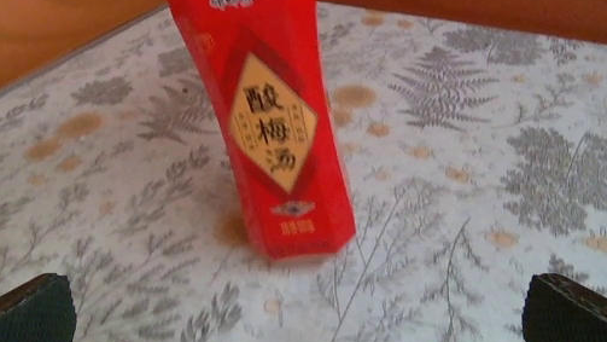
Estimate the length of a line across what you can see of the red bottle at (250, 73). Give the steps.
Real span ≈ 5.2 cm
Opposite edges: (203, 82), (320, 62)
Apparent span = sqrt((320 - 203)^2 + (82 - 62)^2) = 119 px
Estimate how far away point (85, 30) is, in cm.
61.2
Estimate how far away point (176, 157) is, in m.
0.382
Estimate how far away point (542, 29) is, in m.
0.561
